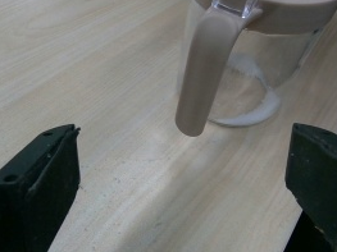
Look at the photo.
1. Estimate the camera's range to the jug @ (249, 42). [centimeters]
13.9 cm
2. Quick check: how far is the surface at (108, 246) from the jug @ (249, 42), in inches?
4.9 in
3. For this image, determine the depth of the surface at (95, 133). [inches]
7.1 in
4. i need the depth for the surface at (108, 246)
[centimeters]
13.8 cm
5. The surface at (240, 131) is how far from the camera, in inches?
7.6 in
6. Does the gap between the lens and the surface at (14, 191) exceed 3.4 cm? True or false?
true
